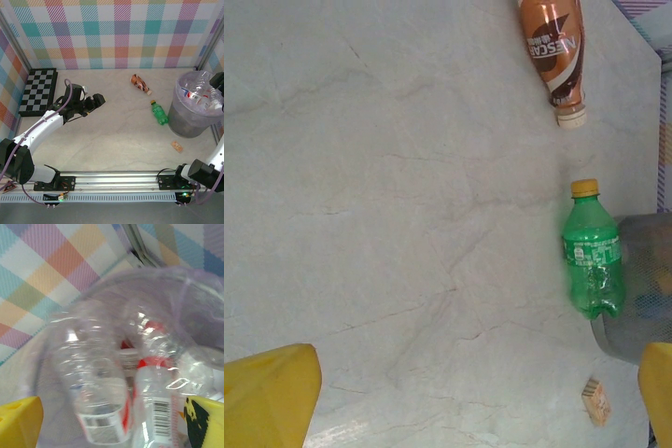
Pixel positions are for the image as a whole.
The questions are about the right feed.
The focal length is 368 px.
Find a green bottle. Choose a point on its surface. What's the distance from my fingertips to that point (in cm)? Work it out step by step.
Where the fingertips would meet: at (479, 363), depth ≈ 9.3 cm
Green bottle: at (592, 252), depth ≈ 40.1 cm
Ahead = object depth − fingertip depth = 40.1 − 9.3 = 30.8 cm
Right of the fingertips ≈ 12.6 cm
Down from the fingertips ≈ -0.5 cm
Straight-line distance = √(ahead² + right² + down²) = √(30.8² + 12.6² + (-0.5)²) = 33.3 cm
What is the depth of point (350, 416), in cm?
25.3
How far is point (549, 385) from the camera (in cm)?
42.0
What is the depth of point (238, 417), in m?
0.063
